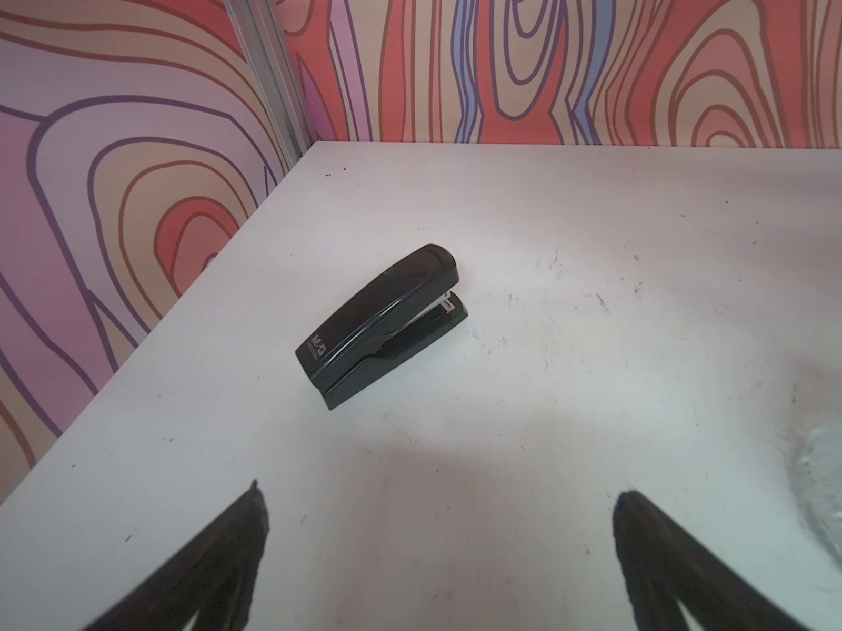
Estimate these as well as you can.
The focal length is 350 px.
**Question:** From the wrist camera, does the black stapler at column 383, row 328 show up left or right of the gripper?
**Answer:** Left.

**Question:** How far ahead, along the approach direction, is the black stapler at column 383, row 328 from the gripper fingers?
**Answer:** 103 millimeters.

